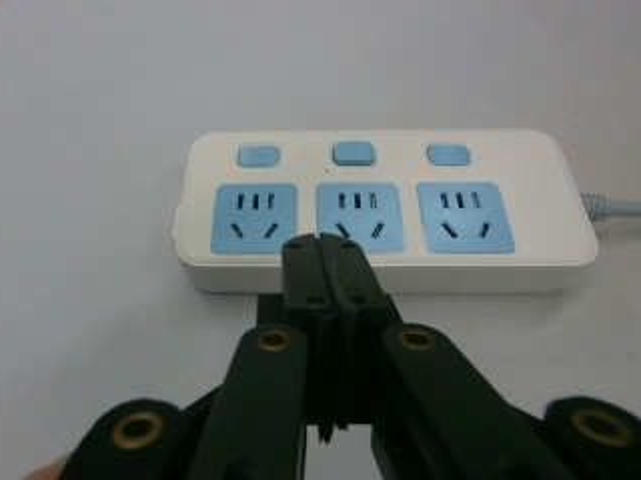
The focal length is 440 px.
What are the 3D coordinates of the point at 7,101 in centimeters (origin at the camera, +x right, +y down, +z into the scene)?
(-18.9, -8.4, 24.6)

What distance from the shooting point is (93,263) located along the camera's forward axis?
196 millimetres

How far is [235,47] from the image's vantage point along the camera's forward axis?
277 mm

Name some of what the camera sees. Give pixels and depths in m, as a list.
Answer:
- strip [379, 211]: 0.182 m

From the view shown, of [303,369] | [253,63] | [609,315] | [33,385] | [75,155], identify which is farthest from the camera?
[253,63]

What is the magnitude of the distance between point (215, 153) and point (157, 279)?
63 millimetres

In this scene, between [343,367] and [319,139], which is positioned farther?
[319,139]

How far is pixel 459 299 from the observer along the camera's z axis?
19.7 centimetres

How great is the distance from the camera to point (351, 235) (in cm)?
17.6

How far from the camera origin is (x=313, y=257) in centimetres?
10.1

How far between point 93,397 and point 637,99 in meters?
0.327

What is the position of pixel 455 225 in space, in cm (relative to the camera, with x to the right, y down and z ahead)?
(5.4, -0.6, 18.1)

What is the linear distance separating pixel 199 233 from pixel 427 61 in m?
0.190

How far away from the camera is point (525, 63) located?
28.0cm

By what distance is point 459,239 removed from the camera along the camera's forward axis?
0.584ft

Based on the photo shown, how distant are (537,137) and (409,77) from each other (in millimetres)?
91

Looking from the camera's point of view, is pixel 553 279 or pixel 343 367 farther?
pixel 553 279

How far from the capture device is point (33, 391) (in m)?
0.166
